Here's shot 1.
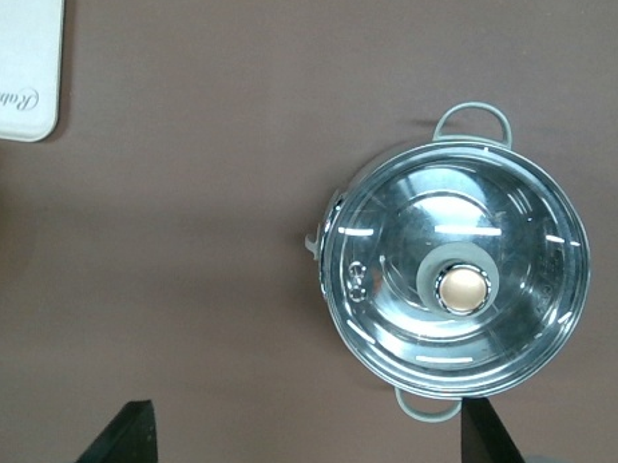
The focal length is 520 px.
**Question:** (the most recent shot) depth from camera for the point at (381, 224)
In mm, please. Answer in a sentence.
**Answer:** The point at (381, 224) sits about 564 millimeters away.

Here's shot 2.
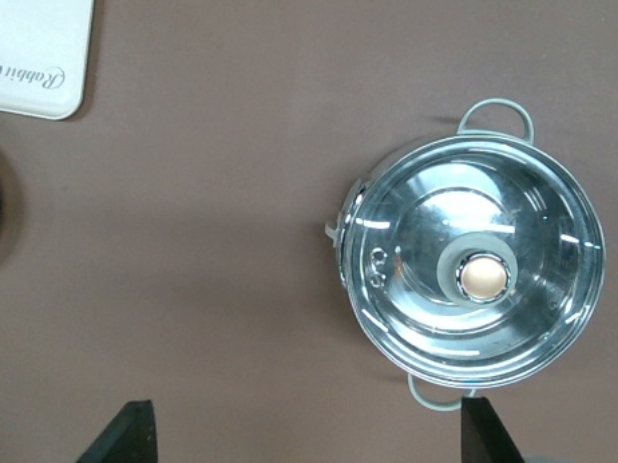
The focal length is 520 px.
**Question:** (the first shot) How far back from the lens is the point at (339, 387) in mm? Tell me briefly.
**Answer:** Roughly 632 millimeters from the viewpoint.

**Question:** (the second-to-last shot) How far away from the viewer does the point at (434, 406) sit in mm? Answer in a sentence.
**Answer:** It's about 617 millimeters away.

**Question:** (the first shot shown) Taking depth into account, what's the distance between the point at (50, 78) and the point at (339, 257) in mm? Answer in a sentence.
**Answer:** The distance is about 408 millimeters.

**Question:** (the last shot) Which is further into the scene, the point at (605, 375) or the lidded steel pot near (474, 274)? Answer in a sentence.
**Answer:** I think the point at (605, 375).

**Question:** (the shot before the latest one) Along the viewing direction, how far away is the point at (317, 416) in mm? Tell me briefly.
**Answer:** Estimated at 640 millimeters.

